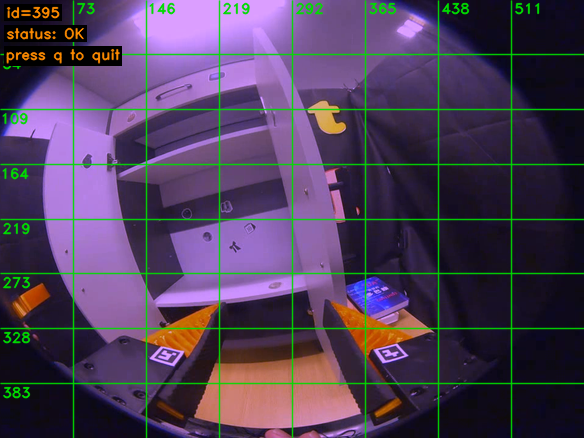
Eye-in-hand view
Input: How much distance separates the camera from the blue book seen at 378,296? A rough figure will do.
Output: ~639 millimetres
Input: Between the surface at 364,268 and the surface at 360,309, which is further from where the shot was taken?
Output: the surface at 364,268
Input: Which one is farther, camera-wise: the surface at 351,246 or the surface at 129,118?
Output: the surface at 351,246
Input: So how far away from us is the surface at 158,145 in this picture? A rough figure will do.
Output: ~577 millimetres
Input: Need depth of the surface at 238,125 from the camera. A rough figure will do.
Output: ~639 millimetres
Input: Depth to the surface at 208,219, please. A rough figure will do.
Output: ~700 millimetres
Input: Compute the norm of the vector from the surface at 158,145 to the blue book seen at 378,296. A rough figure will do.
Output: ~1071 millimetres
